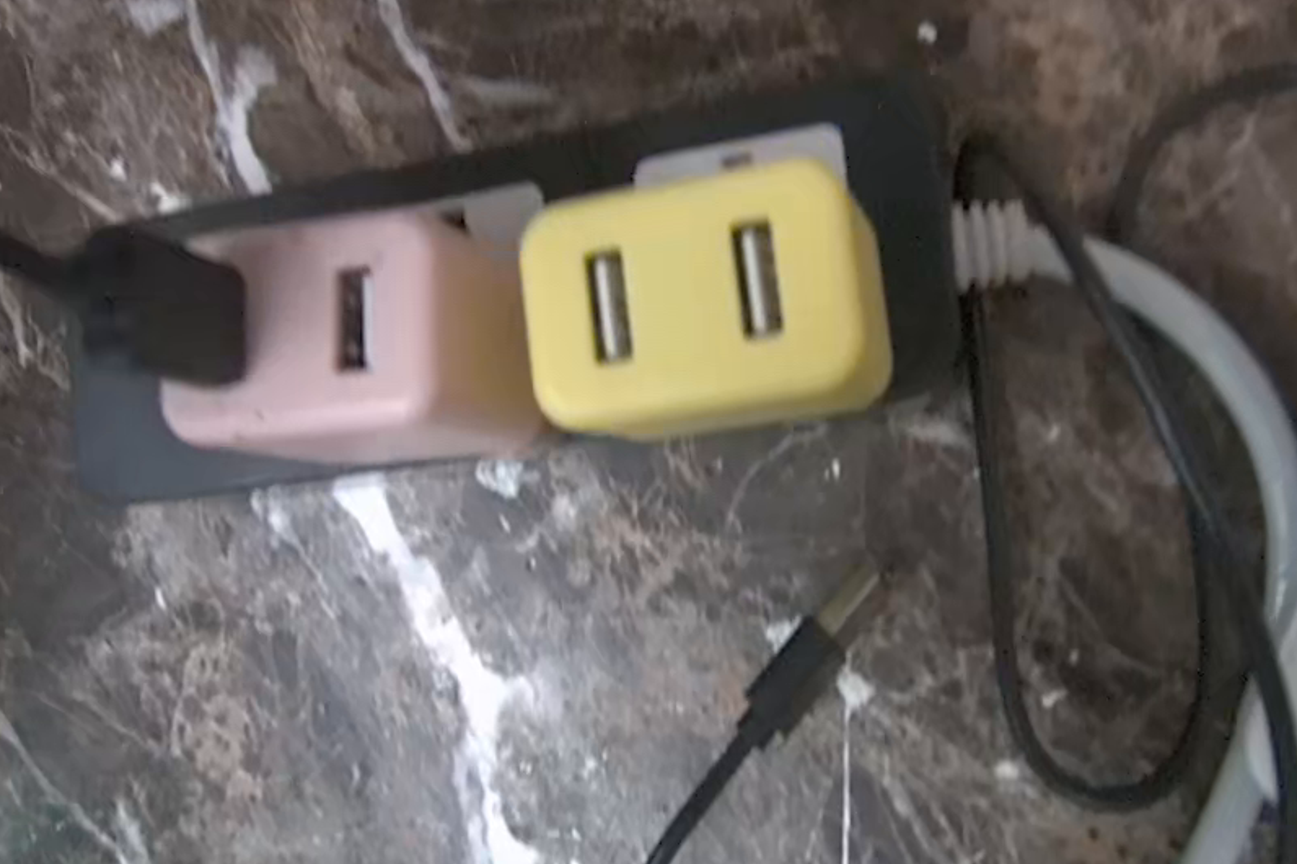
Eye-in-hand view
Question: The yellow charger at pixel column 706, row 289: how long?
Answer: About 4.2cm, I think.

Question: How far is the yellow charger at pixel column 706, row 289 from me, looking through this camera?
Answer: Roughly 12.6cm from the viewpoint.

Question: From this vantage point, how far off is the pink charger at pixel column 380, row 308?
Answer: It's about 13.4cm away.

